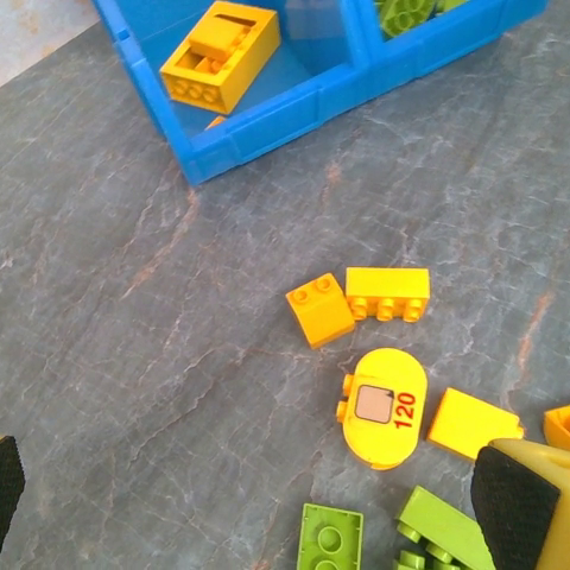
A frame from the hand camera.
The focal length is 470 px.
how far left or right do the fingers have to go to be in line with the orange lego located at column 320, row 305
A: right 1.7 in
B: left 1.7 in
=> A
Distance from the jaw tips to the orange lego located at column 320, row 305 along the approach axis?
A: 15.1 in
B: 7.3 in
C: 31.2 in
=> B
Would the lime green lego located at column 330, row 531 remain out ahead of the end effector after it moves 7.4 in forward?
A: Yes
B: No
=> B
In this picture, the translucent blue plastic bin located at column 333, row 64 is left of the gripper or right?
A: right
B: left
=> A
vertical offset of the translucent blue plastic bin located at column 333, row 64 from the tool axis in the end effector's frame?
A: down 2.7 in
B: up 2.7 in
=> B
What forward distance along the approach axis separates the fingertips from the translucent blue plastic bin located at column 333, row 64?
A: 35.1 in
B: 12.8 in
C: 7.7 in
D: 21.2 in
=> B
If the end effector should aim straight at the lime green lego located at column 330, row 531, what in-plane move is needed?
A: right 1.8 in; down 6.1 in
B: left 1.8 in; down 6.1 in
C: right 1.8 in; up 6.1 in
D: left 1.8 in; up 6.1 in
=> A
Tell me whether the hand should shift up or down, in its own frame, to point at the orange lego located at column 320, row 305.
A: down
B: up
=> A
